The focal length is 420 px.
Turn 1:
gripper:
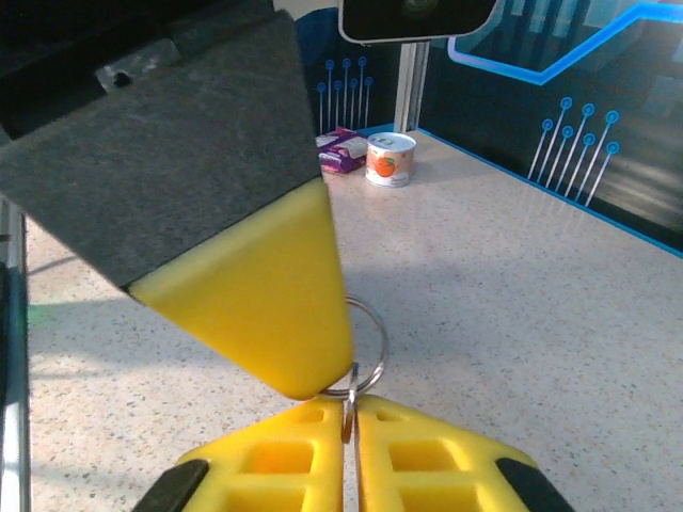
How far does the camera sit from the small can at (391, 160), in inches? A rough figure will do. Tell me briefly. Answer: Its depth is about 25 inches.
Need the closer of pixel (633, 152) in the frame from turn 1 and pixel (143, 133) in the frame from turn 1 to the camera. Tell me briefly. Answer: Pixel (143, 133) in the frame from turn 1, by the look of it.
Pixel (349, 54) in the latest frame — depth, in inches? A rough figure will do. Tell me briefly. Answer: Around 31 inches.
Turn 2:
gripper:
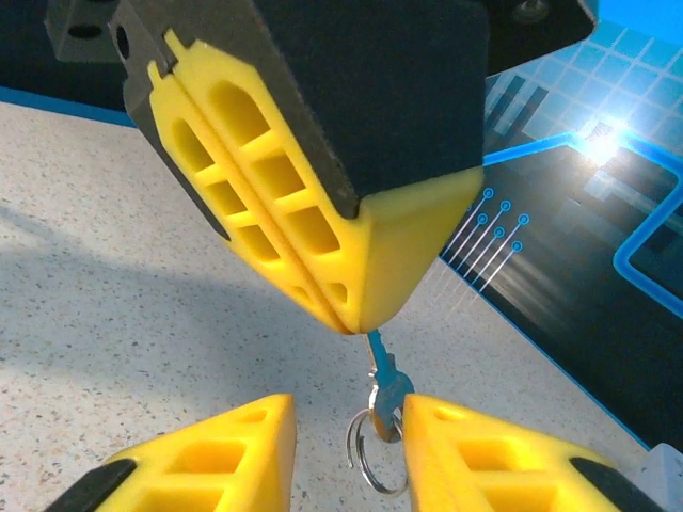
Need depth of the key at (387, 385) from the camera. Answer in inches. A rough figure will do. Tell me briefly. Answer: I'd say 4 inches.
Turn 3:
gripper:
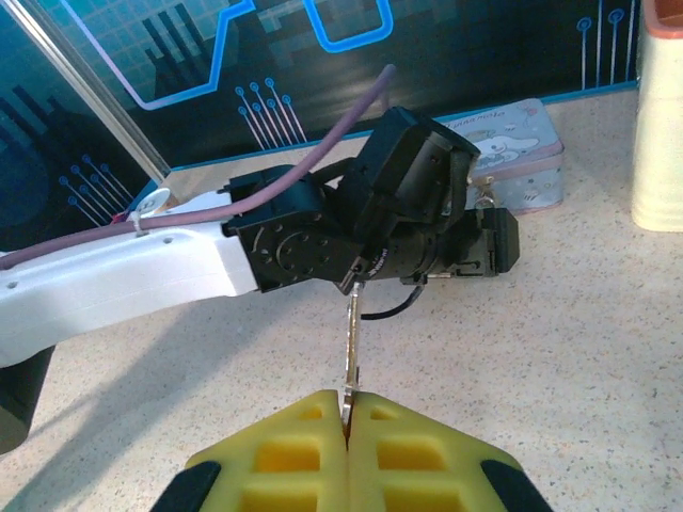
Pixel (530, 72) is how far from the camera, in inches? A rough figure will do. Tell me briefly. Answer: Approximately 25 inches.
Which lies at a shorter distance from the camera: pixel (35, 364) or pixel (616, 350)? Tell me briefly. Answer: pixel (35, 364)
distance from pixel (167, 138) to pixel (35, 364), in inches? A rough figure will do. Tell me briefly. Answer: About 31 inches.
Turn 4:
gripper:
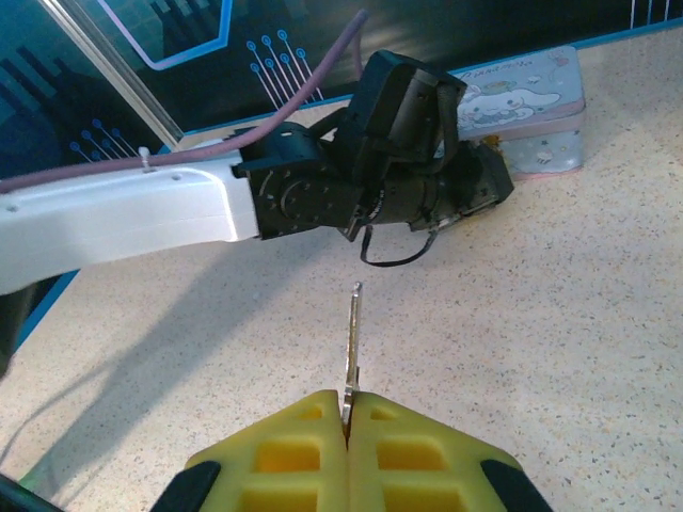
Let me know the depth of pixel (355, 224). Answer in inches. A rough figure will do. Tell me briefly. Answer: Somewhere near 12 inches.
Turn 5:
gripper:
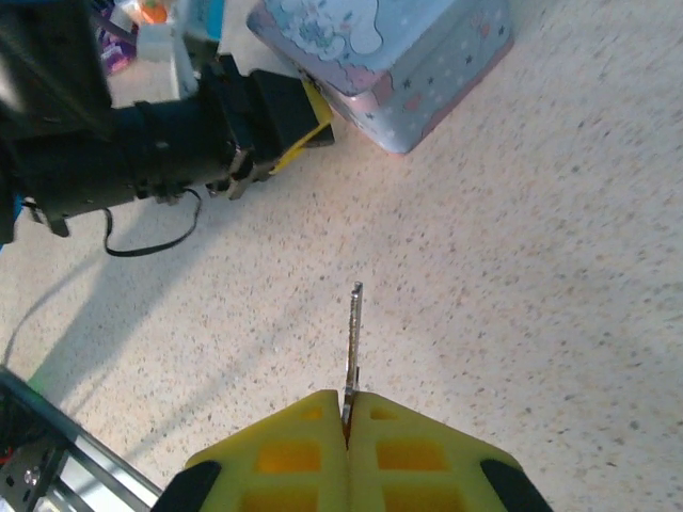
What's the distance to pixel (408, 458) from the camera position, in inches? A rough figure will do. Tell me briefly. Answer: About 3 inches.
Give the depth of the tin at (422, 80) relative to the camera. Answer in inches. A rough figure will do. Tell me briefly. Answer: I'd estimate 10 inches.
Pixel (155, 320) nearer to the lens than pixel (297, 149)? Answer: No
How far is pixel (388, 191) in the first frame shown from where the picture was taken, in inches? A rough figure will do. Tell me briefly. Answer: It's 25 inches away.
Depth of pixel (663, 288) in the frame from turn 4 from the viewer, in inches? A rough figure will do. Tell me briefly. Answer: Maybe 13 inches.
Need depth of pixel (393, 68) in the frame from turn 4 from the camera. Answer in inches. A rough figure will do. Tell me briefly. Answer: About 10 inches from the camera.
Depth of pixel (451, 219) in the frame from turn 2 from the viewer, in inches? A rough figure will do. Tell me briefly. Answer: Roughly 3 inches.
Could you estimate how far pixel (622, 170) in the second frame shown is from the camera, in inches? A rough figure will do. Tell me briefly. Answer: Estimated at 22 inches.
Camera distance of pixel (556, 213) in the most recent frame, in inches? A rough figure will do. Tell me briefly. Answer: Roughly 10 inches from the viewpoint.
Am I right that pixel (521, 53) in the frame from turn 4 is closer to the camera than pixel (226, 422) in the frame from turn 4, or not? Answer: No
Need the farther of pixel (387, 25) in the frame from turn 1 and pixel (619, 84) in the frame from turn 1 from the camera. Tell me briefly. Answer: Pixel (619, 84) in the frame from turn 1, by depth.
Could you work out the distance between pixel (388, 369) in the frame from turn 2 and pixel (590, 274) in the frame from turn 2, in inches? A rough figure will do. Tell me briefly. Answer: roughly 23 inches
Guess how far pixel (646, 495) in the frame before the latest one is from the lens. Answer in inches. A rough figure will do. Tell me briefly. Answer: Its depth is about 10 inches.
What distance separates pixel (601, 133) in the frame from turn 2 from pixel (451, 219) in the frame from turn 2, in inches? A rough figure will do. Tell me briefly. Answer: 24 inches or so.
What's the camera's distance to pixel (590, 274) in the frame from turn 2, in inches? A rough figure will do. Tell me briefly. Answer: Roughly 23 inches from the viewpoint.
